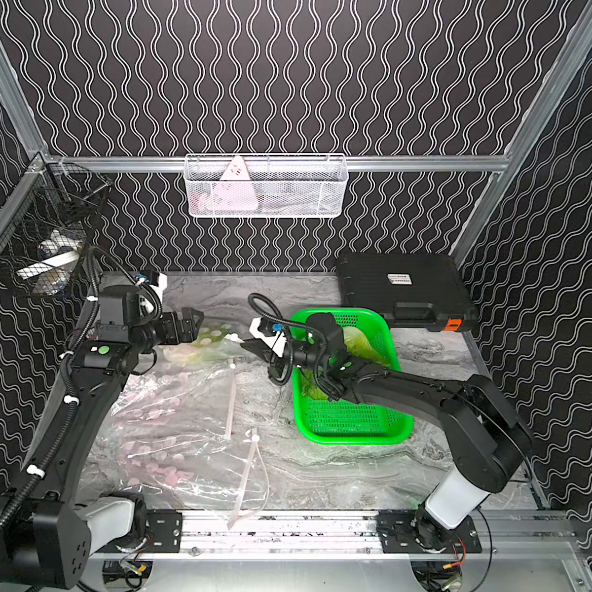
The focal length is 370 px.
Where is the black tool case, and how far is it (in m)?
(427, 292), 1.090 m
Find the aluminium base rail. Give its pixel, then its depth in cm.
(355, 530), 76.9 cm
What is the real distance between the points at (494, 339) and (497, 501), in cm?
43.7
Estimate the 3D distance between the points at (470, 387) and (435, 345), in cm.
60.0
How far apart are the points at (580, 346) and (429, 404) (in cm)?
47.5
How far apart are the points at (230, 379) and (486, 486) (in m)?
0.620
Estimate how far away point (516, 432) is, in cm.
48.5
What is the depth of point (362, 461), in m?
0.859
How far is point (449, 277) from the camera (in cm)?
112.3
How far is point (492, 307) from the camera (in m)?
1.029
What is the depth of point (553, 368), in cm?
80.7
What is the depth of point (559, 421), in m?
0.787
